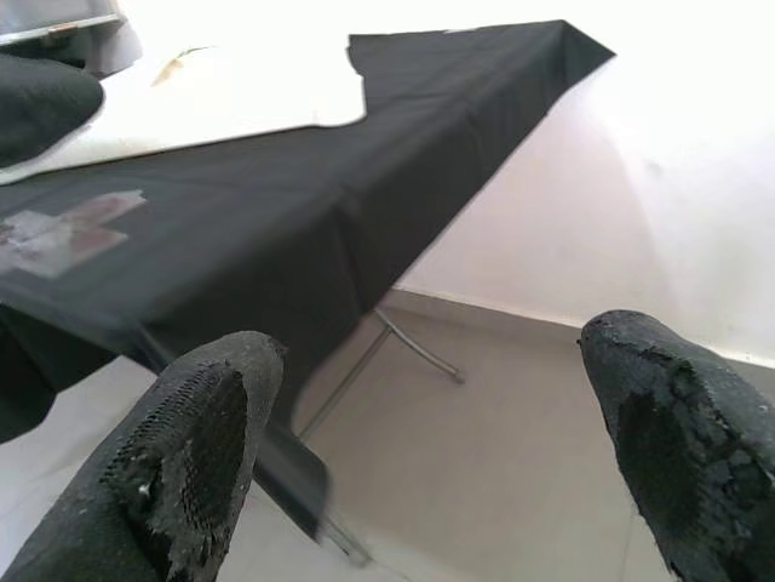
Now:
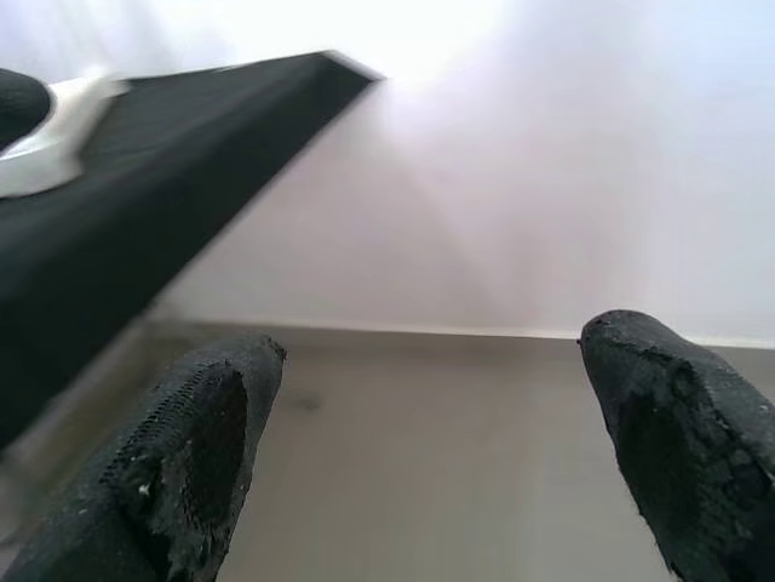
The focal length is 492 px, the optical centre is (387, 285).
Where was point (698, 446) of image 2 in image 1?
on the gripper
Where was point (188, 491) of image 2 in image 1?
on the gripper
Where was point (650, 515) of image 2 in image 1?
on the gripper
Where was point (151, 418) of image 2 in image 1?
on the gripper
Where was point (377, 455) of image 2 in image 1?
[517, 435]
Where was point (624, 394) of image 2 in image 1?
on the gripper
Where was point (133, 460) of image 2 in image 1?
on the gripper
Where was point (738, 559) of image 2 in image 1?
on the gripper
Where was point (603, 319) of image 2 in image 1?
on the gripper
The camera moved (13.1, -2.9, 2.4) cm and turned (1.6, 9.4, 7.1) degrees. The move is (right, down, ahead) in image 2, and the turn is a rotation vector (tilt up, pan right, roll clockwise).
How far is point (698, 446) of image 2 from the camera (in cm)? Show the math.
In image 1: it moves with the camera, so can't triangulate
Estimated depth ~ 6.5 cm
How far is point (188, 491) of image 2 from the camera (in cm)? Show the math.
In image 1: it moves with the camera, so can't triangulate
Estimated depth ~ 6.5 cm
